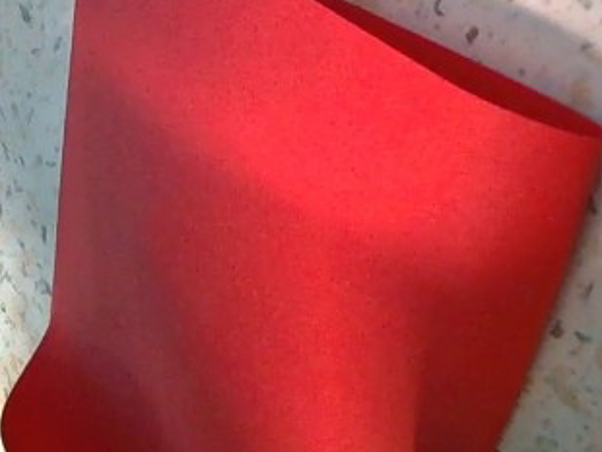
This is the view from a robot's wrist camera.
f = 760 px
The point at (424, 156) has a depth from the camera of 8.2 centimeters.
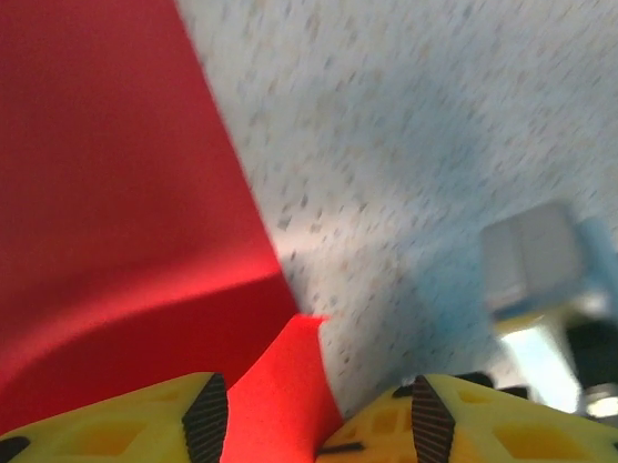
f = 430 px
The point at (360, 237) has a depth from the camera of 15.9 centimeters.
